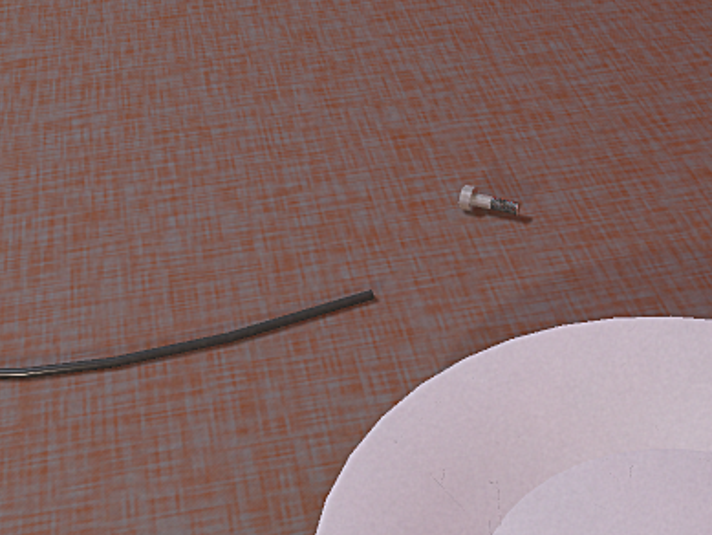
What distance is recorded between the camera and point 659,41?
717mm

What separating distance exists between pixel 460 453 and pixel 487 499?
19mm

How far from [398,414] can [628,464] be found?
3.29 inches

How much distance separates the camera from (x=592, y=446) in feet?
1.539

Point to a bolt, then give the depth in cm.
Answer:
(485, 202), 59.1 cm

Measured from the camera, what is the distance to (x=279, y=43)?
0.740 m

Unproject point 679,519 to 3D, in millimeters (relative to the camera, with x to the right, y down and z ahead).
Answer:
(109, 85, 442)

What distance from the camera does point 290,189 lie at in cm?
62.1

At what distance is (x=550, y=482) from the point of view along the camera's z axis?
1.504 feet

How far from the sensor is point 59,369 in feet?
1.716

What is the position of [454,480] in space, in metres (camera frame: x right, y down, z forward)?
(0.034, 0.073, 0.453)

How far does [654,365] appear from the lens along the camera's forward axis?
486mm

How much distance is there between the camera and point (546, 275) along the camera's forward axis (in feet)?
1.830

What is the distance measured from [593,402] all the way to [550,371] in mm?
20
